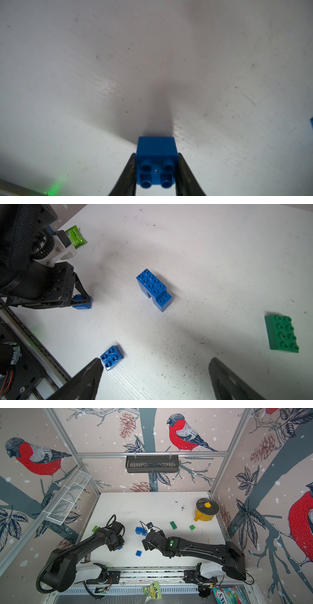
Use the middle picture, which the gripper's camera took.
**Question:** left or right of the gripper, the loose blue square brick located at (111, 358)?
**Answer:** left

**Question:** remaining gripper advance to the loose blue square brick located at (111, 358), in meters? Leave out the unit.
**Answer:** 0.086

